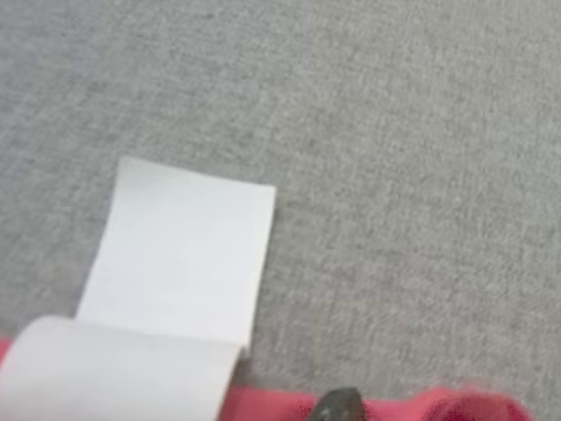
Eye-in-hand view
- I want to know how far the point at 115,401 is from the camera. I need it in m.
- about 0.091 metres
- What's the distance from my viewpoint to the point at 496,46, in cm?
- about 16.4 centimetres
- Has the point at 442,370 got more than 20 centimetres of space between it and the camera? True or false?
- false
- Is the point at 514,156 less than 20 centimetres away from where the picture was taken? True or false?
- true
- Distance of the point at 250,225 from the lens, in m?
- about 0.121 metres
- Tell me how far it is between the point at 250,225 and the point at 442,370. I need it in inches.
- about 1.6 inches
